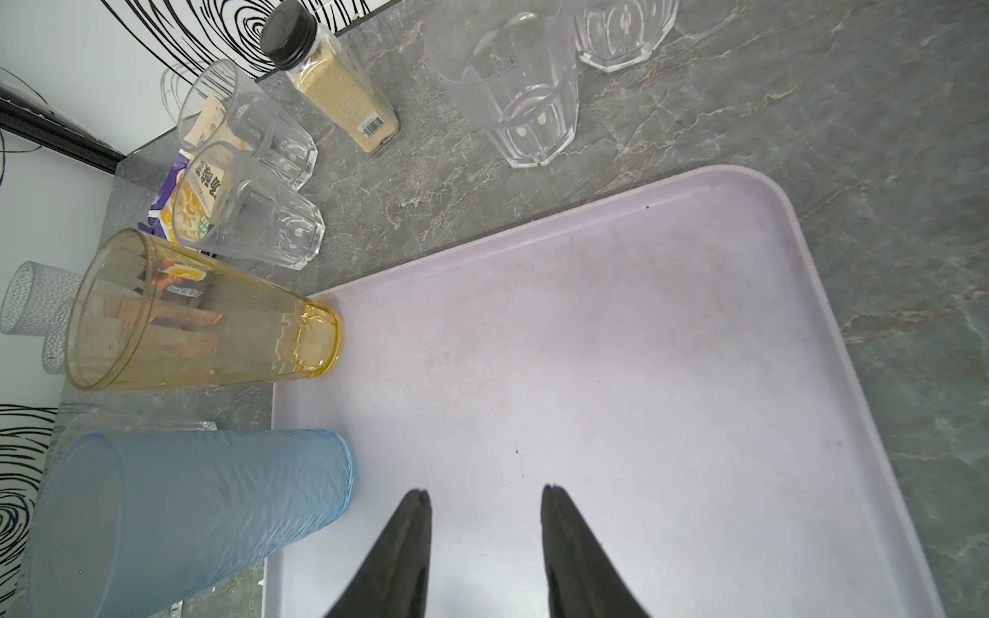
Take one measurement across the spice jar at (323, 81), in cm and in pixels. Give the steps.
Physical size ~ 4.6 cm
Edges: (307, 98), (350, 55)
Size in the image = sqrt((350 - 307)**2 + (98 - 55)**2) = 61 px
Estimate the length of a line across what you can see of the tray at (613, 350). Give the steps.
Physical size ~ 39.7 cm
Edges: (274, 391), (860, 391)
Size in the image = 860 - 274 = 586 px
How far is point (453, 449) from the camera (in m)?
0.237
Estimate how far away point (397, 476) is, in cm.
25.1
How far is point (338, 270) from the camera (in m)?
0.323
